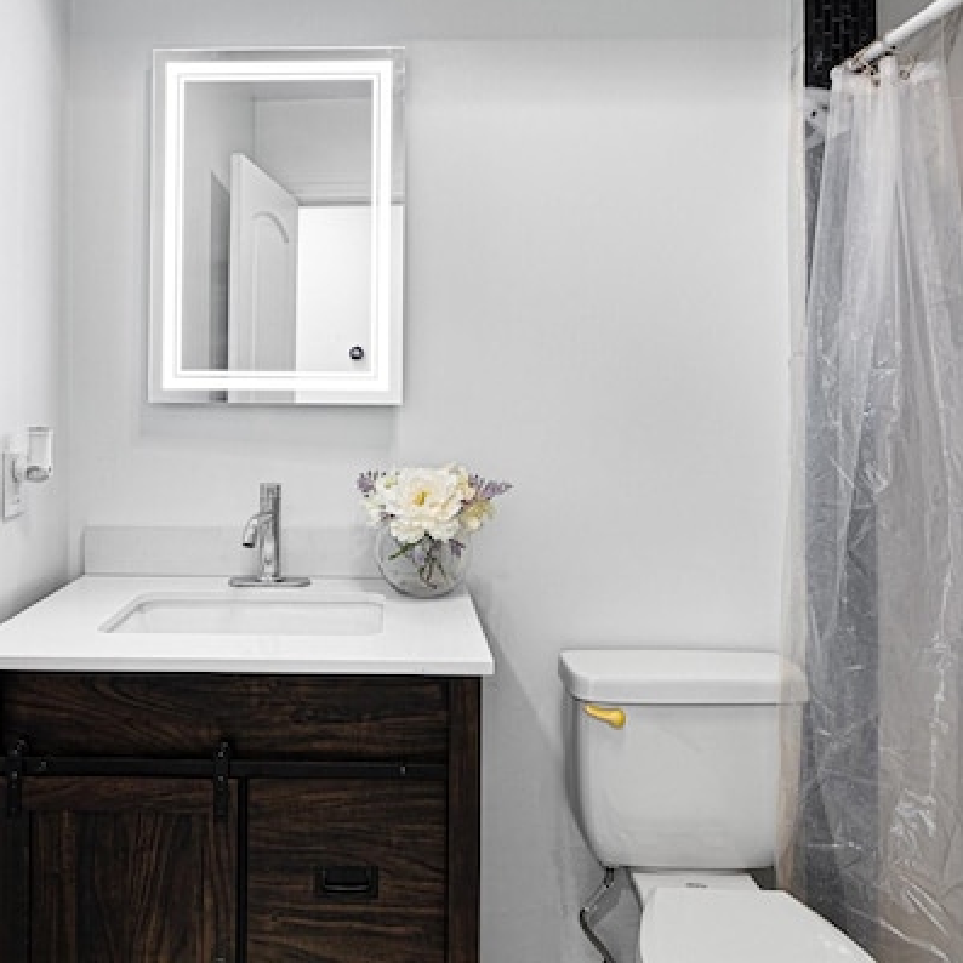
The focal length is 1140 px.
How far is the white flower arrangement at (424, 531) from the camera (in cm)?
205.5
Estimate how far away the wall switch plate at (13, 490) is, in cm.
189.6
